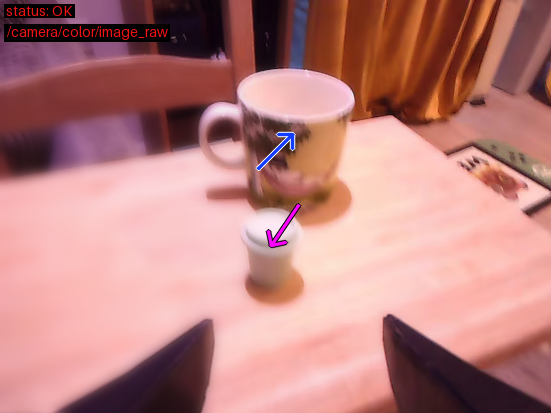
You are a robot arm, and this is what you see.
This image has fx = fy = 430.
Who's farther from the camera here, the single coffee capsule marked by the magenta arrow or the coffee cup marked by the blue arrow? the coffee cup
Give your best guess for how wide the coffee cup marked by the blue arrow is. around 4.1 inches
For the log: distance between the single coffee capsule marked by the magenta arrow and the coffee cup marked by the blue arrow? around 3.2 inches
